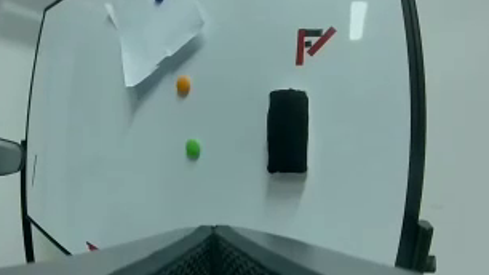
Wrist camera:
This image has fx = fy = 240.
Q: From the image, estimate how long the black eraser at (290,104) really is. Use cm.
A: About 11.0 centimeters
